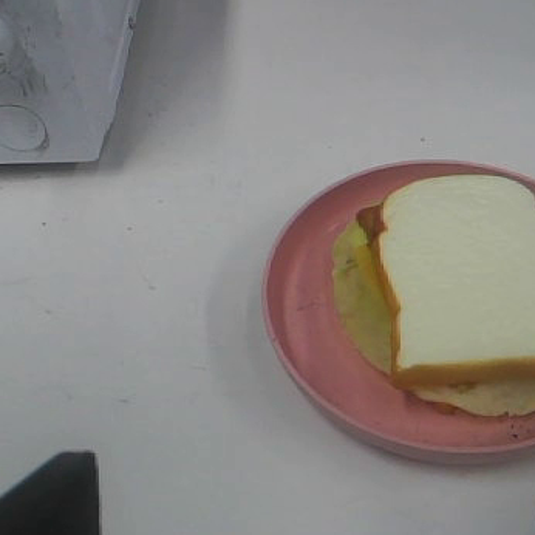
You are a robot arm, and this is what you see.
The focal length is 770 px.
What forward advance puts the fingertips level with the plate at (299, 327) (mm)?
307 mm.
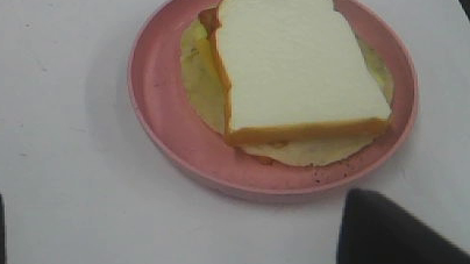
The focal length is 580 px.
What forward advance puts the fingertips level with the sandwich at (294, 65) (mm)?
275 mm.
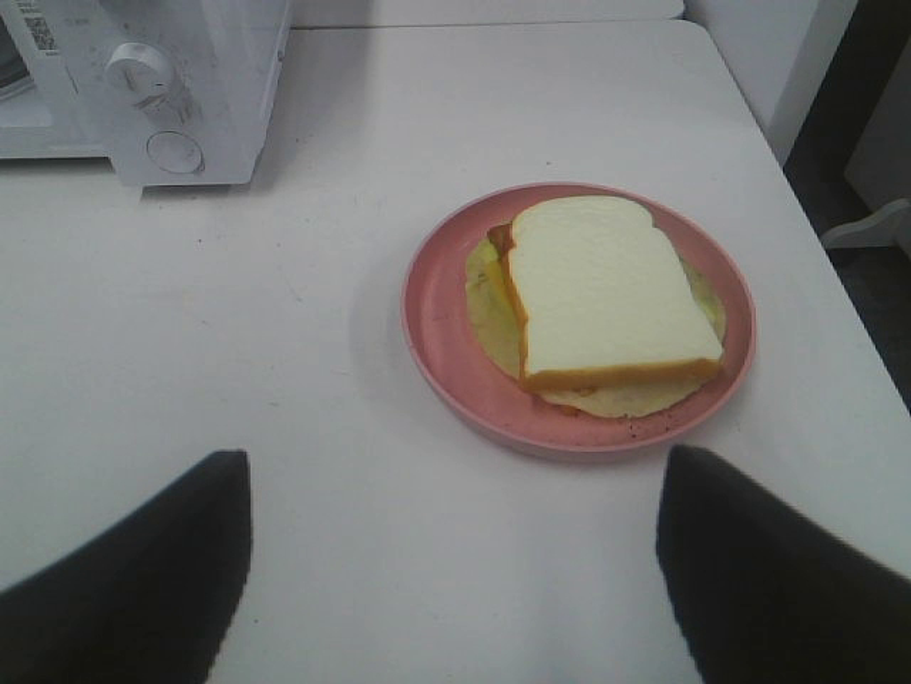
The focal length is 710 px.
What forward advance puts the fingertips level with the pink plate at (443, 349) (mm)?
297 mm.
